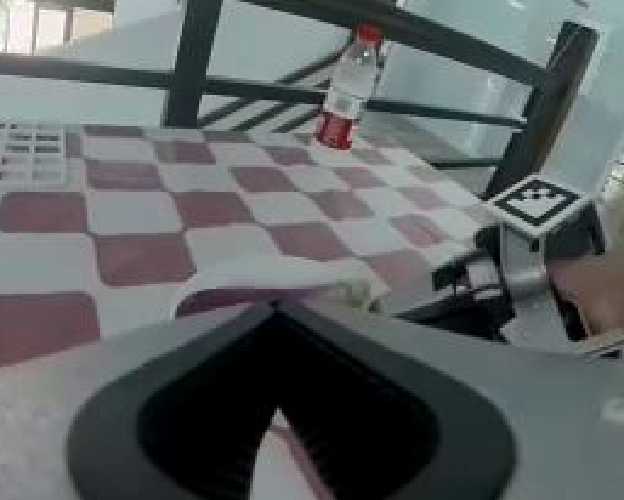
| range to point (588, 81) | 282 cm |
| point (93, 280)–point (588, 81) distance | 405 cm |
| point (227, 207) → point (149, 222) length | 10 cm |
